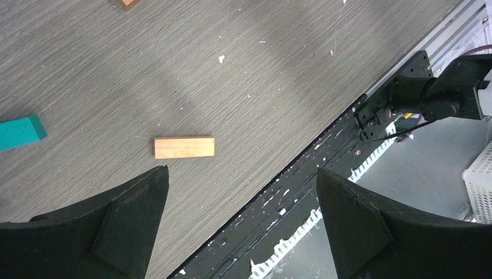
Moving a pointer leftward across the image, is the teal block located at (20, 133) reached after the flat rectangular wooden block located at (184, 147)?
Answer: yes
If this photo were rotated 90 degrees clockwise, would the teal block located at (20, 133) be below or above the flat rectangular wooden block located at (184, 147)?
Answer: above
